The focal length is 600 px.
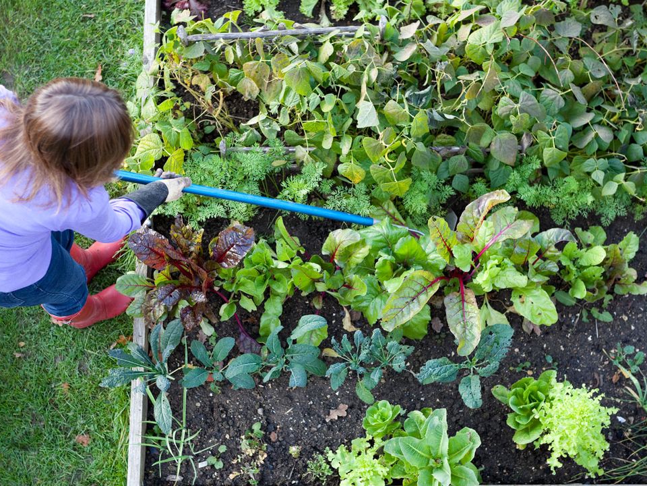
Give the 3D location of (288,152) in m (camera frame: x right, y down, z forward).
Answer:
(-0.18, -0.47, 3.10)

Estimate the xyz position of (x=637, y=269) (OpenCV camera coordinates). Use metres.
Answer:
(1.69, 0.14, 3.32)

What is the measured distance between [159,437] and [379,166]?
171cm

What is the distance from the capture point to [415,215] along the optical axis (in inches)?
124

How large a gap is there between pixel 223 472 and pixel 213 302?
2.79ft

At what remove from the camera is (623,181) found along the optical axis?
3.11 metres

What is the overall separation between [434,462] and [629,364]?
1.30 metres

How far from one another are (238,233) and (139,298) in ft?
1.97

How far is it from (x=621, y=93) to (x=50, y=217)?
9.27 ft

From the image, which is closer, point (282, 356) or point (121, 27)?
point (282, 356)

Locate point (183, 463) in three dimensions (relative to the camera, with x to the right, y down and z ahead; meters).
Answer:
(-0.70, 1.11, 2.99)

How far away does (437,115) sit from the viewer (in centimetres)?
296

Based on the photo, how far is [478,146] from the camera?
3076mm

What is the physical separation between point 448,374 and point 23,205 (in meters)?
1.92

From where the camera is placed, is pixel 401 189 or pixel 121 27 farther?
pixel 121 27

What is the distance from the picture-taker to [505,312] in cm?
317

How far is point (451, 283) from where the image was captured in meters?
3.01

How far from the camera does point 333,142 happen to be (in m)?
3.03

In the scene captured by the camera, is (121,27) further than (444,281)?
Yes

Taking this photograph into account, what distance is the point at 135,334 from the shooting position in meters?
3.10

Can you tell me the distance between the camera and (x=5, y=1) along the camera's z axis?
355 cm
